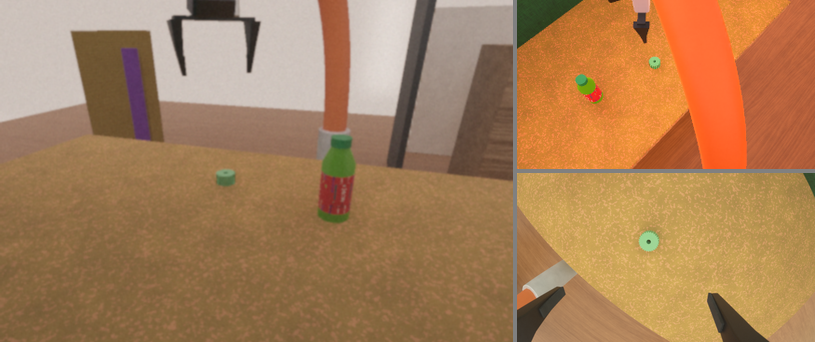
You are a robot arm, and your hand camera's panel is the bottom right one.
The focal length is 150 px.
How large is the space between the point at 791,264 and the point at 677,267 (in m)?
0.314

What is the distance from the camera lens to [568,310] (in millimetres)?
1357

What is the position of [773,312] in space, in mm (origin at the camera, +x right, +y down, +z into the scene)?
(332, 168, 360)

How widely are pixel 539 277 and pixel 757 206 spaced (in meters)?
0.649

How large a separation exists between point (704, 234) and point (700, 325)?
0.789ft

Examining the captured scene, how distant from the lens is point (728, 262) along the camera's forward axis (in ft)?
1.009

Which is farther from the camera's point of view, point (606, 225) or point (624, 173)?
point (606, 225)

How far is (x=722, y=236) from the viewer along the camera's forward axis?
0.949 feet

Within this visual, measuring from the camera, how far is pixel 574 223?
0.923ft

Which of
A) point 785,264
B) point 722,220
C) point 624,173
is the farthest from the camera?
point 785,264

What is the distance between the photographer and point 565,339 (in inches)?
60.98

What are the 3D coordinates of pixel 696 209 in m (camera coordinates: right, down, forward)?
(0.057, -0.091, 0.274)

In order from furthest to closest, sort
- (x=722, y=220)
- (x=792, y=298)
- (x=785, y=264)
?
(x=792, y=298) > (x=785, y=264) > (x=722, y=220)

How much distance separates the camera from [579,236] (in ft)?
0.953

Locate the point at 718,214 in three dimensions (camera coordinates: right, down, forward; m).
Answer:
(0.102, -0.084, 0.275)

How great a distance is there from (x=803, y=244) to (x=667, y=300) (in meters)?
0.399

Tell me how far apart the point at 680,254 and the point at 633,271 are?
0.345 feet

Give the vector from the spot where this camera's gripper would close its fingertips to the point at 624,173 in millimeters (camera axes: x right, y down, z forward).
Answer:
(-54, -187, 153)

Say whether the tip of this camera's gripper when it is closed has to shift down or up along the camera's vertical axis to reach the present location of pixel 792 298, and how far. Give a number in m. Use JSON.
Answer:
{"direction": "down", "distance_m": 0.102}

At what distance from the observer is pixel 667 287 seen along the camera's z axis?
0.327 metres

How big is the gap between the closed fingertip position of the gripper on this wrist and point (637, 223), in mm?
209

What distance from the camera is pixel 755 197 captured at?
260mm

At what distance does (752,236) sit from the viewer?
0.288 metres

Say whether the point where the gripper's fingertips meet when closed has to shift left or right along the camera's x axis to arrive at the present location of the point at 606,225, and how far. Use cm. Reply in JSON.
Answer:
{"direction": "left", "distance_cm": 9.5}

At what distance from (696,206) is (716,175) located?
75 millimetres

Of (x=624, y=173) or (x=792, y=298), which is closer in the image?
(x=624, y=173)
